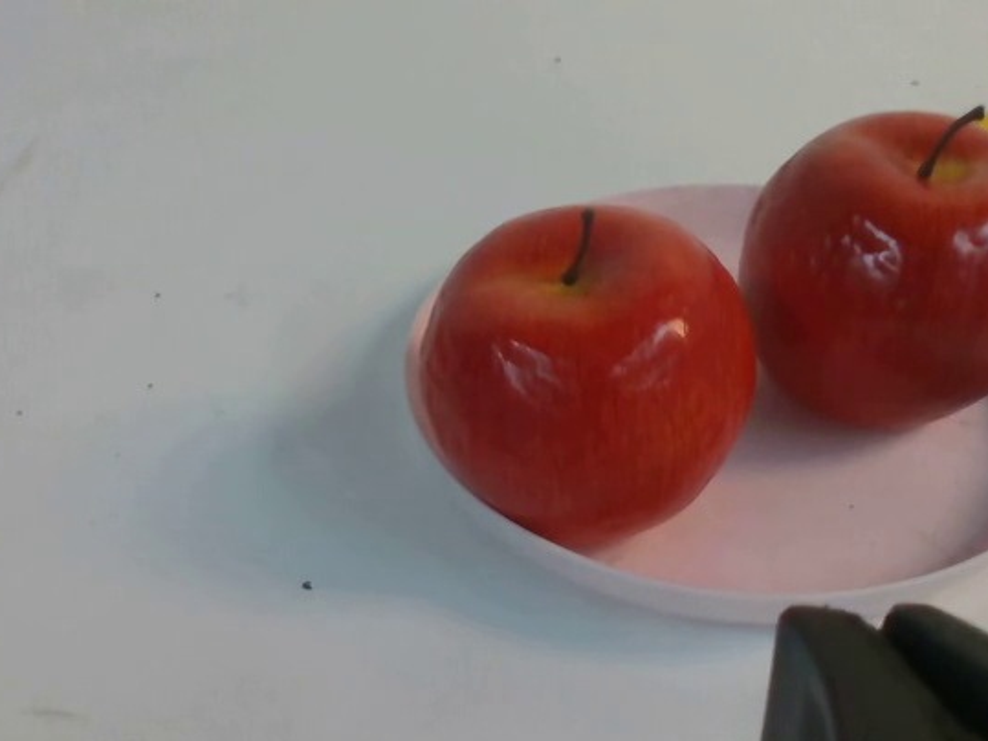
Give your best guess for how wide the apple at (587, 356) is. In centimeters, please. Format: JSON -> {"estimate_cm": 7.7}
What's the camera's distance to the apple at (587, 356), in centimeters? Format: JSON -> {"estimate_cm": 23.7}
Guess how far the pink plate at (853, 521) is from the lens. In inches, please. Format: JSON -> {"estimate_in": 11.3}
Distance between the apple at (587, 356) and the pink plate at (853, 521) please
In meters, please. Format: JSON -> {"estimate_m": 0.098}
